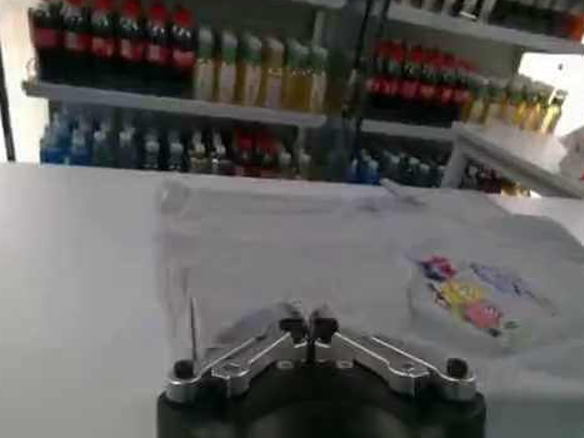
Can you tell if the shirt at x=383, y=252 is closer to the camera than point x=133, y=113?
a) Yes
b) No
a
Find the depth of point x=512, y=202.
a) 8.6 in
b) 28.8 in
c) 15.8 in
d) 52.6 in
b
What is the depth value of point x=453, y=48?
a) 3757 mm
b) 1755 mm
b
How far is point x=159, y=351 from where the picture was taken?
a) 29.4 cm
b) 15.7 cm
a
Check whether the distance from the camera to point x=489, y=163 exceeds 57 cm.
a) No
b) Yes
b
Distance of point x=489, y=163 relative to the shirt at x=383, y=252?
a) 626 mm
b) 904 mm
b
